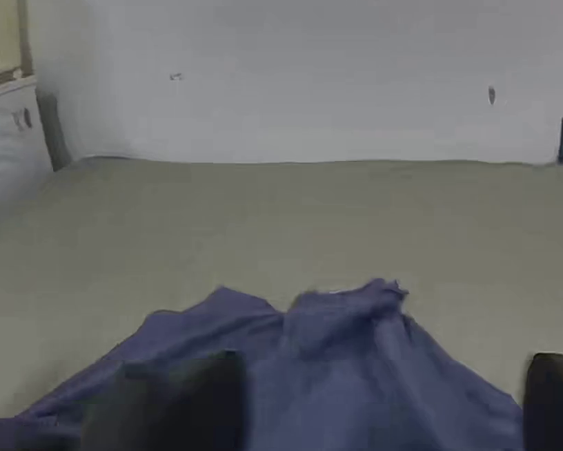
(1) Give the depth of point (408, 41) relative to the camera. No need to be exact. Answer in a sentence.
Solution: Along the camera's viewing axis, point (408, 41) is 94 cm out.
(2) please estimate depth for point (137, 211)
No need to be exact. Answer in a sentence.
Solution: Point (137, 211) appears at a camera distance of 91 cm.
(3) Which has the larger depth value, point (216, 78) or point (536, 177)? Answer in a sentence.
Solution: Between point (216, 78) and point (536, 177), the more distant from the lens is point (216, 78).
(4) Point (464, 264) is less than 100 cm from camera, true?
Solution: yes
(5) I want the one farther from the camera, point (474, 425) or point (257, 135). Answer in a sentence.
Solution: Of the pair point (474, 425) and point (257, 135), the one farther out is point (257, 135).
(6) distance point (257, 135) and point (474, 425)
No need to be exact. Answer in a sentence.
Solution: A string stretched from point (257, 135) to point (474, 425) would measure 104 cm.
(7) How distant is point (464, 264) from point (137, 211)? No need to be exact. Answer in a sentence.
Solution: Point (464, 264) lies at a distance from point (137, 211) of about 72 cm.
